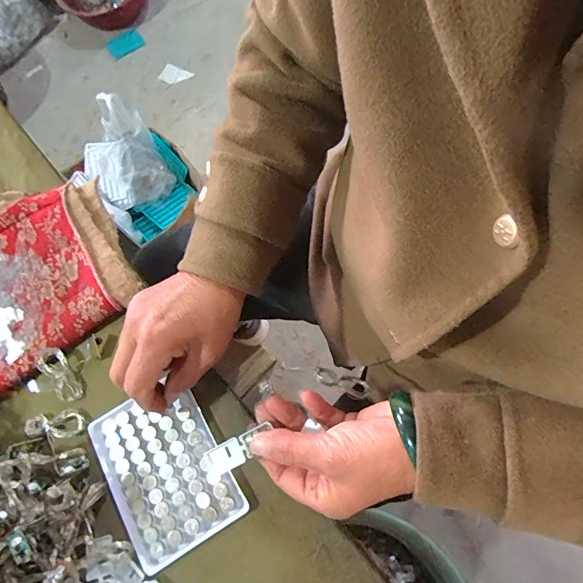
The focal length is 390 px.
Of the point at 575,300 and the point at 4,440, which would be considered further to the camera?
the point at 4,440

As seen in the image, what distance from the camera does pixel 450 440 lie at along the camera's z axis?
232 millimetres

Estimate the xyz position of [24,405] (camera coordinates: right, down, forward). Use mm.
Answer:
(-244, 104, 360)

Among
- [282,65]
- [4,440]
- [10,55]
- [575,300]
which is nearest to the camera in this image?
[575,300]

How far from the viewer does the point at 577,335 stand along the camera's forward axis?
19.8 centimetres

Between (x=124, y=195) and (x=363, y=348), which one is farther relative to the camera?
(x=124, y=195)

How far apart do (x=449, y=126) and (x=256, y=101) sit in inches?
6.77

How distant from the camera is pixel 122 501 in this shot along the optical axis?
12.64 inches

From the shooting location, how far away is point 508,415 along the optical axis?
23.5 centimetres

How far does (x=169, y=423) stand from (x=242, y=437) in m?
0.079

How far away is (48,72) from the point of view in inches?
58.20

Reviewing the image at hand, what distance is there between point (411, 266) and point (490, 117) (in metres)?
0.090

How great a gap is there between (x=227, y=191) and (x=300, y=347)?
795 mm

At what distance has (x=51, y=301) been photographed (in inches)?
14.73

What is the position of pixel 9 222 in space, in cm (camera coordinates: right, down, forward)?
(-28.0, -6.9, 39.2)

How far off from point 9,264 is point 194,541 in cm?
30.7

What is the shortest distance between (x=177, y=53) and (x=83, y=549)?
1575 mm

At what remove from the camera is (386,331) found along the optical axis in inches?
10.62

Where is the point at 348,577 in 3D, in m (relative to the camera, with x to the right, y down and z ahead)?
(0.043, 0.214, 0.295)

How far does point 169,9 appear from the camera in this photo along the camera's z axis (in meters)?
1.515

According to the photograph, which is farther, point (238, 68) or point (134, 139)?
point (134, 139)

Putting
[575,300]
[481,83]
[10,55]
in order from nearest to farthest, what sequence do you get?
[481,83]
[575,300]
[10,55]

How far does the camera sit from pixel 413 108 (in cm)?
19.1
